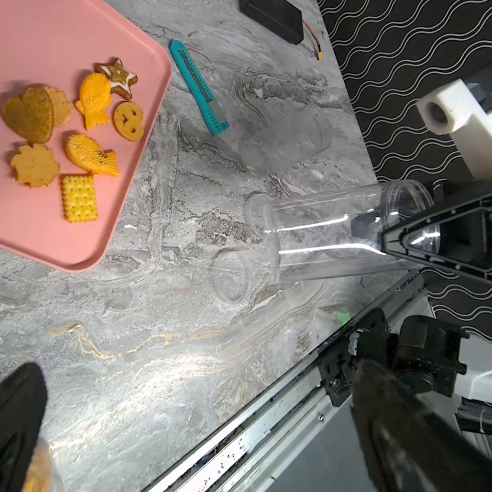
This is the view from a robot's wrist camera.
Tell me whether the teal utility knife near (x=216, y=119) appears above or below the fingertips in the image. In the image, the teal utility knife near (x=216, y=119) is above the fingertips.
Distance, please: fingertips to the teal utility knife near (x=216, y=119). Close to 41.0 cm.
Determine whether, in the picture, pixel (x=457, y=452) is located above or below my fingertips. In the picture, pixel (x=457, y=452) is below the fingertips.
